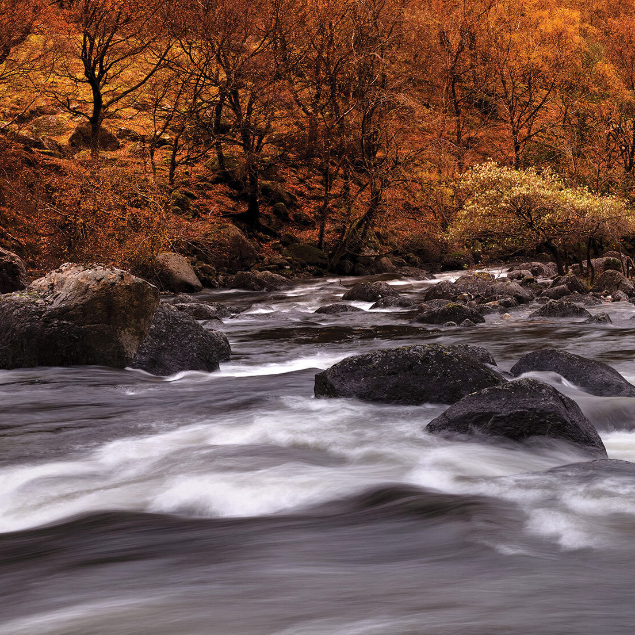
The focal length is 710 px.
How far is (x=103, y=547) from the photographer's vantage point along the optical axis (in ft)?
11.7

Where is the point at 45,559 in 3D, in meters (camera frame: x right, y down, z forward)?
(-1.30, 1.16, 3.42)

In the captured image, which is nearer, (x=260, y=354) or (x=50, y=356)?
(x=50, y=356)

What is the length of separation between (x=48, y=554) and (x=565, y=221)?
16.7 metres

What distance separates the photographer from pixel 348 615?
7.84 feet

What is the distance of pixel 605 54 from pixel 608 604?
114 ft

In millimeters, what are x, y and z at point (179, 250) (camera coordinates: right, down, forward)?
(-4437, -2159, 22913)

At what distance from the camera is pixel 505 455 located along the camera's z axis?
500 centimetres

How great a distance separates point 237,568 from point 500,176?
53.2 ft

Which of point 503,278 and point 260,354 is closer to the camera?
point 260,354

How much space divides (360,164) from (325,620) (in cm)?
2595

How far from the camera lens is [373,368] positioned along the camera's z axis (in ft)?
22.8

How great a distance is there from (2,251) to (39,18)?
24.8 ft

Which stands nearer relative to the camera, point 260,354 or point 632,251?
point 260,354

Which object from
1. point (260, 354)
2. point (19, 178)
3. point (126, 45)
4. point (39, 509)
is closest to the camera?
point (39, 509)

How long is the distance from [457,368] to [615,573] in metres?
3.75

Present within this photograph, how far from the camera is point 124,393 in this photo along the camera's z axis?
24.8ft

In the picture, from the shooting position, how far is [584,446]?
5174mm

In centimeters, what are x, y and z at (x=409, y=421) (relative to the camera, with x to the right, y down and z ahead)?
(79, 90, 619)

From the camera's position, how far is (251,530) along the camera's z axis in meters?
3.74

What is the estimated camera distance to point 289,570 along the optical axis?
3.08 metres

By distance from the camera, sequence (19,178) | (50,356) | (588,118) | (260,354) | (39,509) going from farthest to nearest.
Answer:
1. (588,118)
2. (19,178)
3. (260,354)
4. (50,356)
5. (39,509)

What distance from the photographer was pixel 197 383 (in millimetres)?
8385
